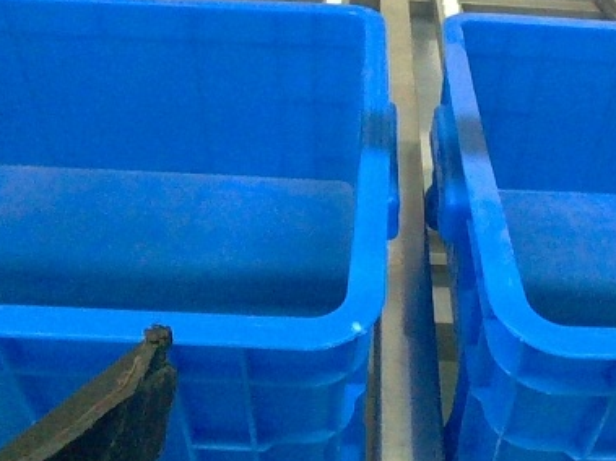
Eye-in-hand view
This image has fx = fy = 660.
The metal strip near (403, 348) is how far from the camera (inches)?
Answer:
16.4 inches
